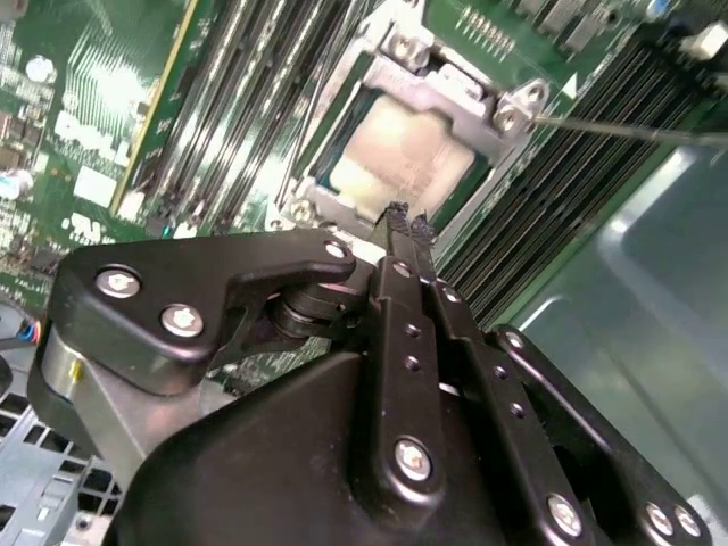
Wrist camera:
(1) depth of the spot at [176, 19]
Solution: 14.4 centimeters
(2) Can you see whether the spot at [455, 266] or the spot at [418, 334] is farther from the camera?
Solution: the spot at [455, 266]
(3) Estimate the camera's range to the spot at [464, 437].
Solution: 8.2 centimeters
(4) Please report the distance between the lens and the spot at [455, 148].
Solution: 16.4 centimeters
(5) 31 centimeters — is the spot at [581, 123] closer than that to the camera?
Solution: yes
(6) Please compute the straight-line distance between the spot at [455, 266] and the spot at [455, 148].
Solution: 5.4 centimeters
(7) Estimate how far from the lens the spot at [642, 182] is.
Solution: 18.3 centimeters
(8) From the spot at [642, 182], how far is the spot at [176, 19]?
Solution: 18.4 centimeters
